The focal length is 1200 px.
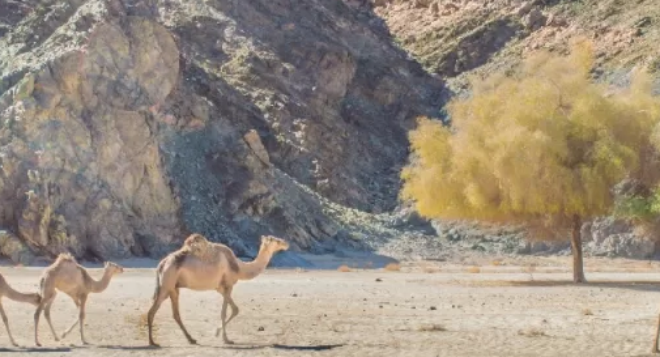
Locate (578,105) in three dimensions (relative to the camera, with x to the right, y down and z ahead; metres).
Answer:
(7.58, -2.23, 36.67)

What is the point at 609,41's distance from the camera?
262 feet

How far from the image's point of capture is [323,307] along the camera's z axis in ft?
84.7

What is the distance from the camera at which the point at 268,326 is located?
70.2 ft

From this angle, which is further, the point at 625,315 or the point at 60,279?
the point at 625,315

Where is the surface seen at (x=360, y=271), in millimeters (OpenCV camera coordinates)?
(1125, 3476, 45019)

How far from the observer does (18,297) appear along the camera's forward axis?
19.1 m

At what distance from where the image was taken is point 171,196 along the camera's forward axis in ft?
165

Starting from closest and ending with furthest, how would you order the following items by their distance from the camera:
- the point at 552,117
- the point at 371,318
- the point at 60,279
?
1. the point at 60,279
2. the point at 371,318
3. the point at 552,117

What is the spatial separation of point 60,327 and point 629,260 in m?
39.7

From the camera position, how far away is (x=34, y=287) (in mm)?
29883

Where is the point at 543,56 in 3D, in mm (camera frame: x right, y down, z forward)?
(7049, -4023, 39752)

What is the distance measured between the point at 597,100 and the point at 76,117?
21739mm

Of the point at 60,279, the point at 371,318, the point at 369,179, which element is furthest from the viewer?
the point at 369,179

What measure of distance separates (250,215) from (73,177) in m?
9.39

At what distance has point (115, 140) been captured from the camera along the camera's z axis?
49157 millimetres

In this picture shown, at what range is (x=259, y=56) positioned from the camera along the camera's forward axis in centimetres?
7433

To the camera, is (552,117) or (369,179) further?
(369,179)

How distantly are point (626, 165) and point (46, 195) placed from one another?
21.8 m

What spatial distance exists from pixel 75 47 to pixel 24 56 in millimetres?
3045

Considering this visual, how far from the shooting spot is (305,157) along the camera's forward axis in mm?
67117

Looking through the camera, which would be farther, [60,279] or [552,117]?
[552,117]

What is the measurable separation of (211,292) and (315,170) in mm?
36154
